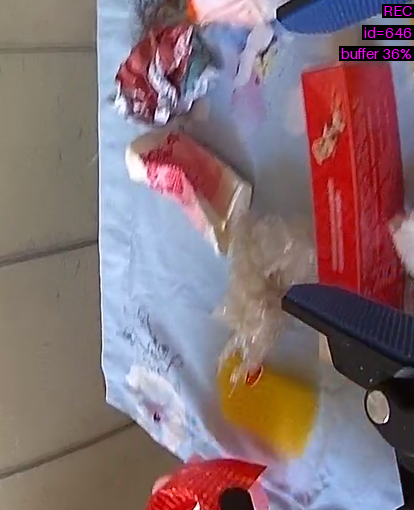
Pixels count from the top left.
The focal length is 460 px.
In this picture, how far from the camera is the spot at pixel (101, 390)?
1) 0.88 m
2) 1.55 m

1) 0.88 m

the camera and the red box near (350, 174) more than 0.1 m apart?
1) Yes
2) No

1) Yes

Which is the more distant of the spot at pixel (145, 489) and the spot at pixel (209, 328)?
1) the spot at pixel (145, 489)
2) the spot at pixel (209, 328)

1) the spot at pixel (145, 489)

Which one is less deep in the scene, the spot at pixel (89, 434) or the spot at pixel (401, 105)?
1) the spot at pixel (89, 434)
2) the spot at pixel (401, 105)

2) the spot at pixel (401, 105)

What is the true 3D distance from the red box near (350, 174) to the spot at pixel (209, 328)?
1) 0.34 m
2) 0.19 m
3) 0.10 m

2) 0.19 m

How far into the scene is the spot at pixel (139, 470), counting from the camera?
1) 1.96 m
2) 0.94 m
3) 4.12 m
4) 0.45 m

2) 0.94 m

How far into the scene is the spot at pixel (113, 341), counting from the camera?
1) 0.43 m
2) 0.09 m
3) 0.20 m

1) 0.43 m

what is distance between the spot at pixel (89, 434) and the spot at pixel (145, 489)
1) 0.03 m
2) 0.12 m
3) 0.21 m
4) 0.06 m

3) 0.21 m

